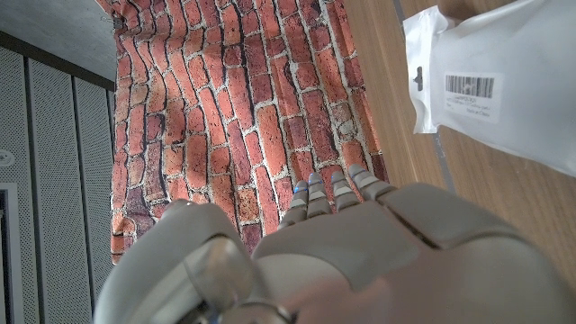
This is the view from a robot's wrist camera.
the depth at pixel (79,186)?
1138 millimetres

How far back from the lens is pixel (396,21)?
312 millimetres

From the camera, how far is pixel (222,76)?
630 millimetres

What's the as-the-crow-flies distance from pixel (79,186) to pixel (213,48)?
1135 millimetres

